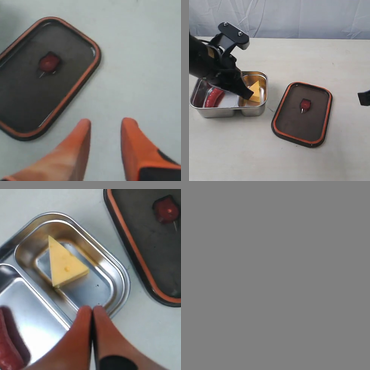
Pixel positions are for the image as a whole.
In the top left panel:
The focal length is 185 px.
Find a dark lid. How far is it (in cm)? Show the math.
Position in the image: (29, 98)
Opposite edges: (4, 50), (69, 103)
Span in the image = sqrt((69 - 4)**2 + (103 - 50)**2) = 84 px
Real span ~ 15.5 cm
Distance = focal length * real span / span in the image = 185 * 15.5 / 84 = 34.1 cm
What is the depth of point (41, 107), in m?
0.325
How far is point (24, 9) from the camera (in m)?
0.391
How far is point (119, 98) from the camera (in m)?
0.354
